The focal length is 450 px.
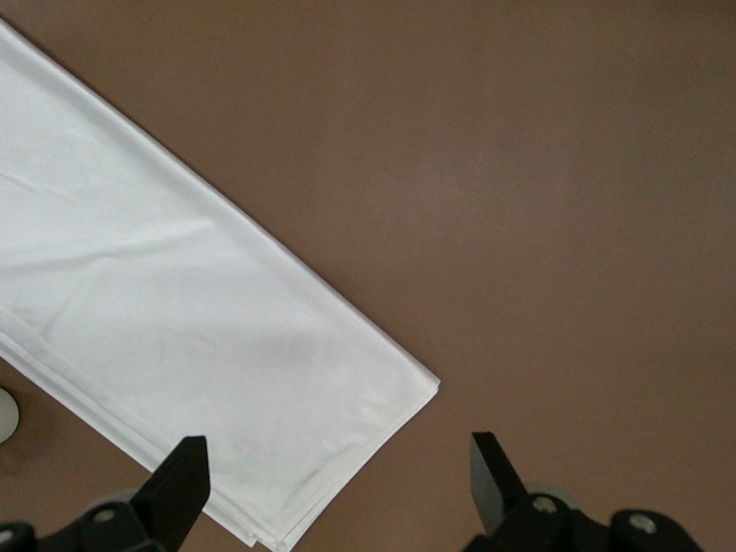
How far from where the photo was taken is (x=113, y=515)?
0.335 feet

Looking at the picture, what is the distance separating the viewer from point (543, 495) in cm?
10.8

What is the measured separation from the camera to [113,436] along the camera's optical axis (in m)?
0.516

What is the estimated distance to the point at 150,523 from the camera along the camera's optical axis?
11.0cm

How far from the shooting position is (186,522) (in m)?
0.130

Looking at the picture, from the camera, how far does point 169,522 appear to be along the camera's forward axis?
0.119m

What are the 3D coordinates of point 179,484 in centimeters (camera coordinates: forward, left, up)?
(12.5, 5.4, -5.9)

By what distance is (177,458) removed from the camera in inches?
5.12

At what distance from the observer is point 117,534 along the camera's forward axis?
95 mm

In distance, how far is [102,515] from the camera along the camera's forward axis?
10.2 cm
